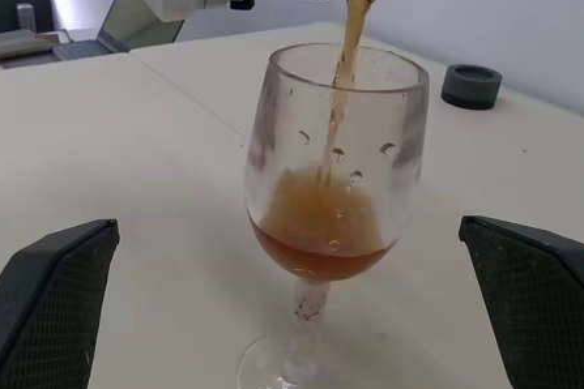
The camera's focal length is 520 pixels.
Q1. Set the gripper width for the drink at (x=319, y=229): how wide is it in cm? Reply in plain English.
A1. Close to 4.9 cm.

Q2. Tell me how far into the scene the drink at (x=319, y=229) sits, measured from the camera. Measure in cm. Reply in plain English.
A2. Around 19.2 cm.

